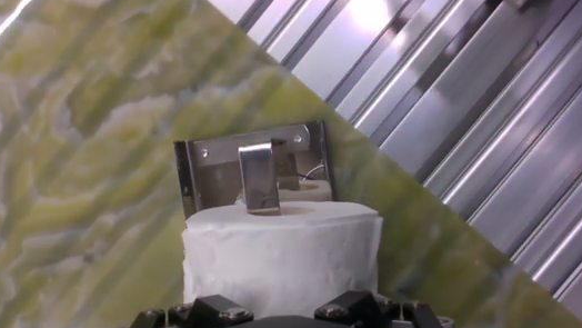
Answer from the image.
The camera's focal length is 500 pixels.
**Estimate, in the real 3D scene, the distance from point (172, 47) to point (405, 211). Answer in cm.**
About 19.3 cm.

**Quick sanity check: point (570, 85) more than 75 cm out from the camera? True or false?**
False.

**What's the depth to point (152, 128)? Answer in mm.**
About 342 mm.

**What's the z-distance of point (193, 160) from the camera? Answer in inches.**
About 13.3 in.

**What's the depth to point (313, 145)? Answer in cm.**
About 33.2 cm.

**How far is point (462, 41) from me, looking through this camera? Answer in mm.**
About 337 mm.

